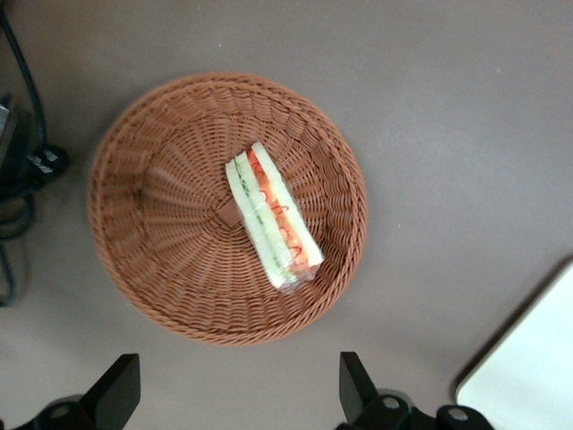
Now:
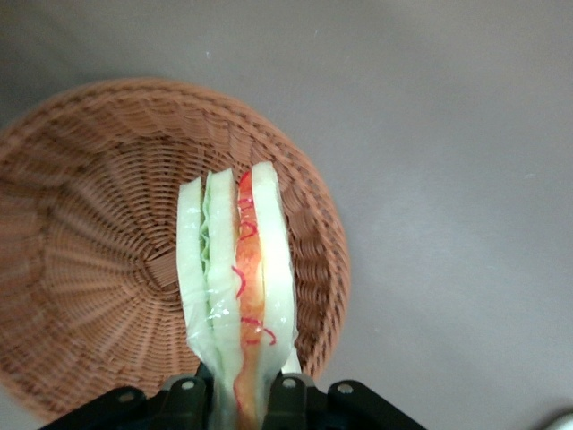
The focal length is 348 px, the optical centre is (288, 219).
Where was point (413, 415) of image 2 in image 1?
[443, 286]
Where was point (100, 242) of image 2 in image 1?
[180, 205]
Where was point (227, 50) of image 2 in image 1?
[234, 38]
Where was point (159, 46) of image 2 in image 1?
[184, 49]
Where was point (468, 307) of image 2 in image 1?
[469, 191]
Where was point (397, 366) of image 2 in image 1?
[422, 250]
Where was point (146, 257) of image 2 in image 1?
[214, 208]
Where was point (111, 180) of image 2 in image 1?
[176, 158]
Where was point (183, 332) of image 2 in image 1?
[254, 257]
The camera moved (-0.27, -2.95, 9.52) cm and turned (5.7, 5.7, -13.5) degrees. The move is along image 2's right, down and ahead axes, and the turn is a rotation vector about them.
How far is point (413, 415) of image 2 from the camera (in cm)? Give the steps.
Match in image 1: (443, 286)
Lens distortion: small
Corrected for the turn = (443, 286) rotated by (-5.7, -5.7, 13.5) degrees = (384, 350)
Shift in y = 350 - 415 = -65 px
Pixels from centre = 350 - 219 = 131 px
Depth = (focal length * move down - pixels from centre * move ahead) / shift = (348 * (-2.95) - 131 * 9.52) / (-65) = (-1026.6 - 1247.12) / (-65) = -2273.72 / (-65) = 35.0 cm
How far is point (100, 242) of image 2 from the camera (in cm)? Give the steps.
Match in image 1: (180, 205)
Lens distortion: small
Corrected for the turn = (180, 205) rotated by (-5.7, -5.7, 13.5) degrees = (144, 210)
Shift in x = 144 - 100 = 44 px
Pixels from centre = 144 - 288 = -144 px
Depth = (focal length * move right - pixels from centre * move ahead) / shift = (348 * (-0.27) - (-144) * 9.52) / 44 = (-93.96 - (-1370.88)) / 44 = 1276.92 / 44 = 29.0 cm
